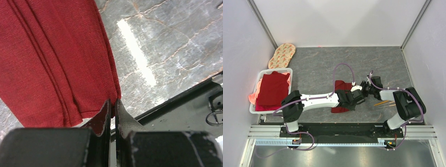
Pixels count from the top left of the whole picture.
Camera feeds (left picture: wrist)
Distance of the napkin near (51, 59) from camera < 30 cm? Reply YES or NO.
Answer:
YES
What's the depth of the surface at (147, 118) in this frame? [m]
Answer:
0.243 m
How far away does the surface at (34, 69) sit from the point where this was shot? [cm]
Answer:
18.2 cm
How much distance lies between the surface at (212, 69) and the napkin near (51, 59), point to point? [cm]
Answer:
23.9 cm
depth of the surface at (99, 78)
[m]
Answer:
0.180 m
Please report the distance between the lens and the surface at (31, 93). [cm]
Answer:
19.3 cm
